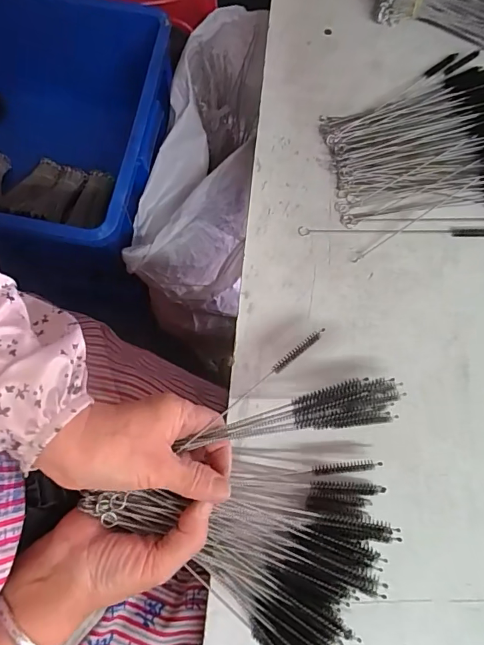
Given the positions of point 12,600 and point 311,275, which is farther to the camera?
point 311,275

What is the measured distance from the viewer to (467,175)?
40.4 cm

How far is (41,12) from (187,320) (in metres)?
0.576

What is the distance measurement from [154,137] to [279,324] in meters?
0.433

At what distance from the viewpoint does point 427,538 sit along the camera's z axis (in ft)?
1.112

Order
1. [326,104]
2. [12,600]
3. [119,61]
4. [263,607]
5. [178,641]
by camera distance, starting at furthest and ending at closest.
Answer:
[119,61] → [326,104] → [178,641] → [263,607] → [12,600]

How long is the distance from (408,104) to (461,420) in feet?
1.003

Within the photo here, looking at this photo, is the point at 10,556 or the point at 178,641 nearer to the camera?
the point at 10,556

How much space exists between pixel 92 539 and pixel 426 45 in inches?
21.93

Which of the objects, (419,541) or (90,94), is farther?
(90,94)

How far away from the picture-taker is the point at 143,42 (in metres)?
0.701

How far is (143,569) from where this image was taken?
27.9cm

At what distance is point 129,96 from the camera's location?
80.4 cm

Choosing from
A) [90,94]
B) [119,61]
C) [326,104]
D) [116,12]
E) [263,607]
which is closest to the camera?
[263,607]

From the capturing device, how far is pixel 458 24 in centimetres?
44.3

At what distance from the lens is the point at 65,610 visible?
0.893 feet

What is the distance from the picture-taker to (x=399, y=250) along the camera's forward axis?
0.400 m

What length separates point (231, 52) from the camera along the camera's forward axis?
2.294 ft

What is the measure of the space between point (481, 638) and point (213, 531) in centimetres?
21.5

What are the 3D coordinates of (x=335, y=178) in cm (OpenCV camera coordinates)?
(9.0, -14.0, 41.5)

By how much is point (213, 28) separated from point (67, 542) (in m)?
0.728

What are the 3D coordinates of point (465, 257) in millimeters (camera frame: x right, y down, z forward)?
(207, -61, 401)

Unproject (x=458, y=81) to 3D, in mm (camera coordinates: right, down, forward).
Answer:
(220, -246, 433)
